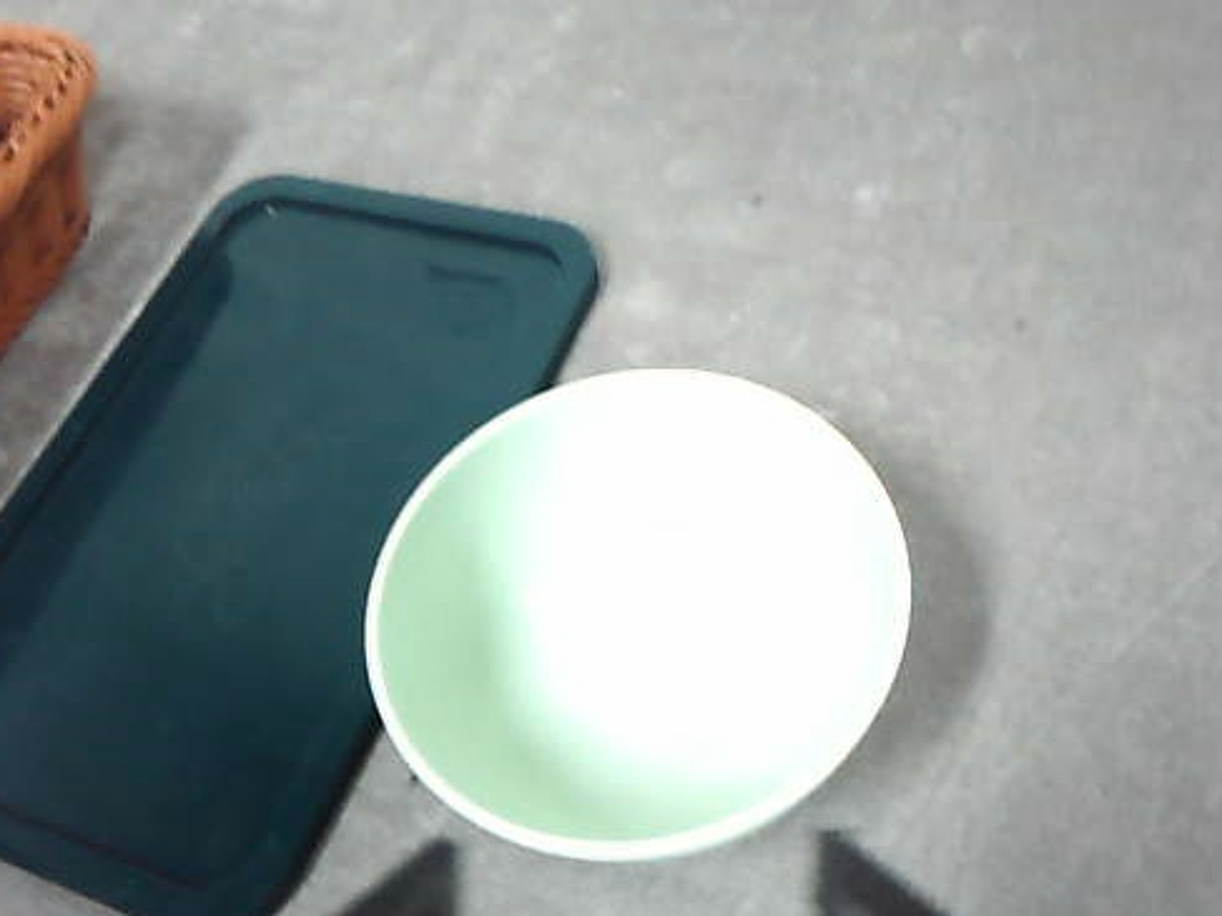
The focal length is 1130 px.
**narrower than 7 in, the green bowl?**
yes

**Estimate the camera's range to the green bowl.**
approx. 14 in

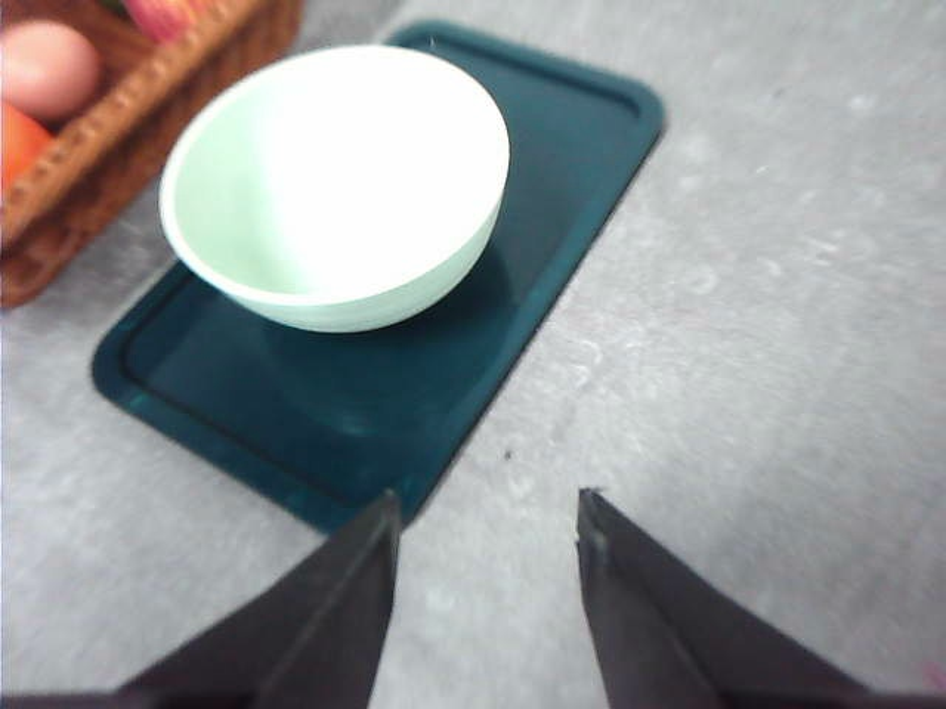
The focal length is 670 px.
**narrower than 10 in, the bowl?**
yes

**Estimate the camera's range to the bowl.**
approx. 12 in

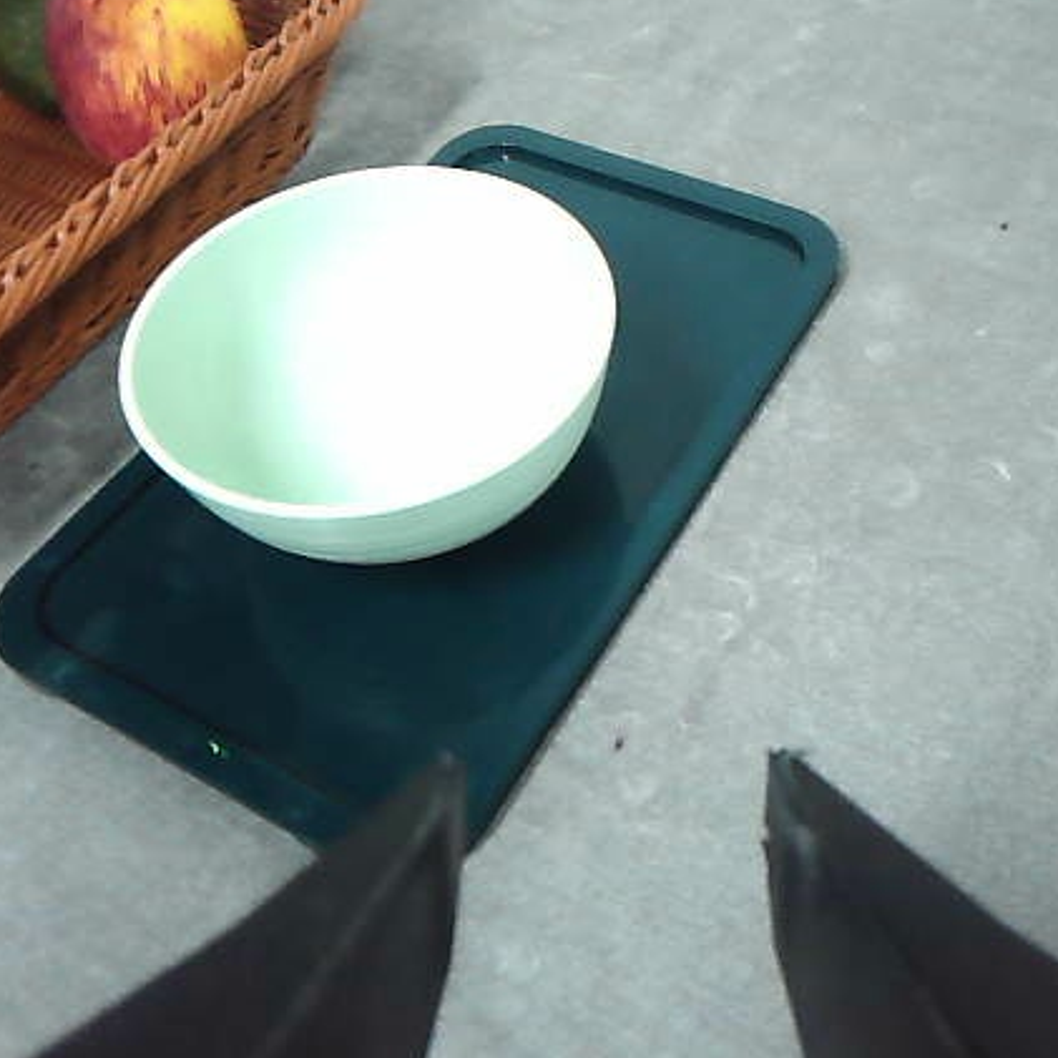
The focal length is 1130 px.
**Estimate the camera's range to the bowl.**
approx. 14 in

